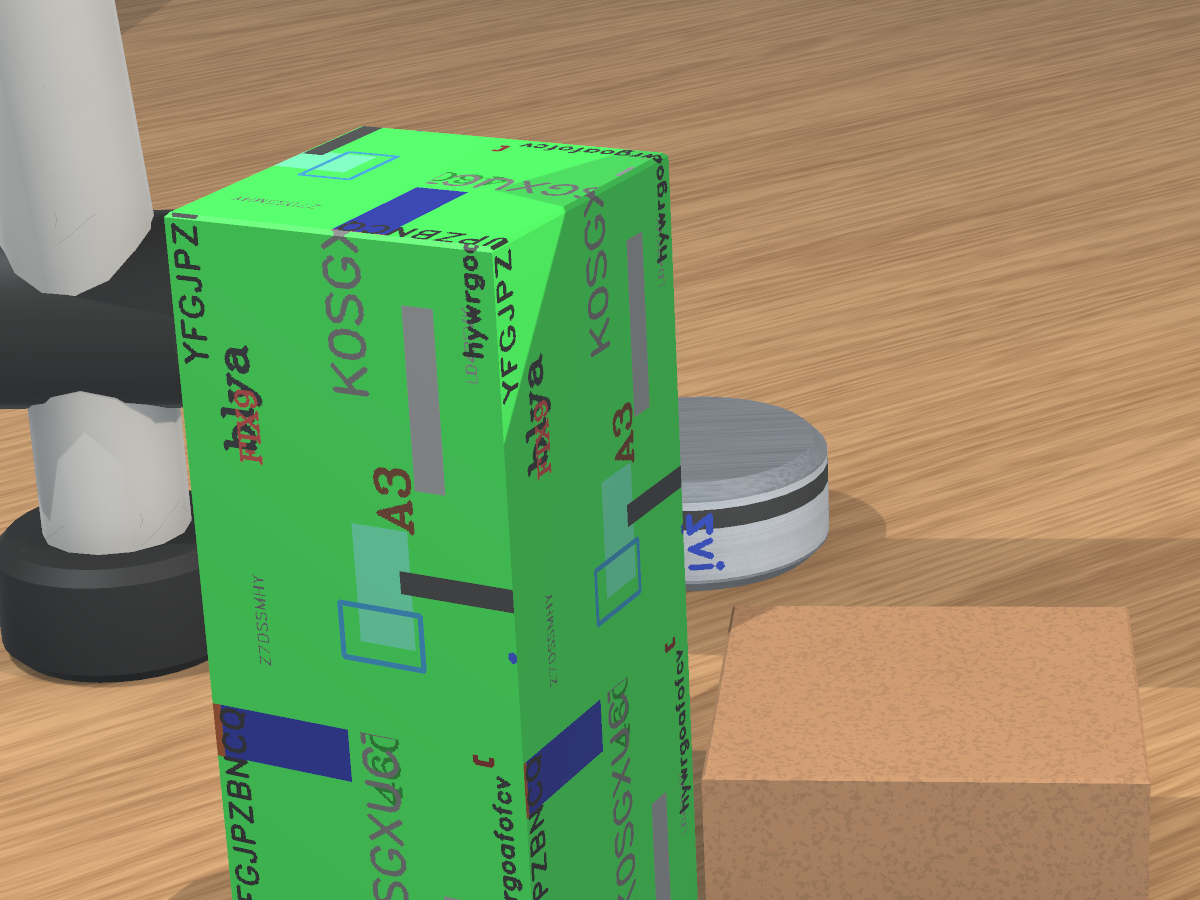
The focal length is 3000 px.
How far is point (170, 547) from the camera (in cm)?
86.3
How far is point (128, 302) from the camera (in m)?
0.827
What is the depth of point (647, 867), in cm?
59.4
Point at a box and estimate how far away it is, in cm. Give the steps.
Location: (927, 756)
Edges: (706, 753), (1146, 753)
Size in the image = 1146 − 706 = 440 px
Real size ≈ 9.7 cm
Distance = focal length × real size ÷ size in the image = 3000 × 9.7 ÷ 440 = 66.1 cm
